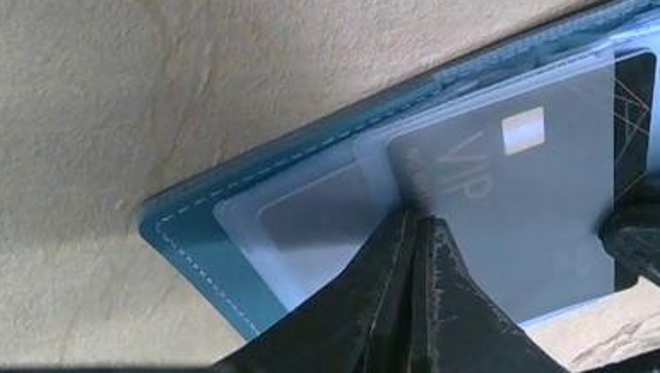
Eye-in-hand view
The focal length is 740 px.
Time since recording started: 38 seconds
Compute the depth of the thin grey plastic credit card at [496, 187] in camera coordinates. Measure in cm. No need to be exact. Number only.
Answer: 15
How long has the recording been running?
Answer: 38 seconds
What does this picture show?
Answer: Dark gripper fingers are over a blue stitched wallet or card holder with cards in a clear sleeve, on a pale beige surface.
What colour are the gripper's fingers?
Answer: The gripper's fingers are black.
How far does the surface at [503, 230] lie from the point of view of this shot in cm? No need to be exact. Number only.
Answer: 16
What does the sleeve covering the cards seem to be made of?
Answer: Clear plastic
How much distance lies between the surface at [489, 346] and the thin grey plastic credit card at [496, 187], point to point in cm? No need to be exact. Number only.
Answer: 7
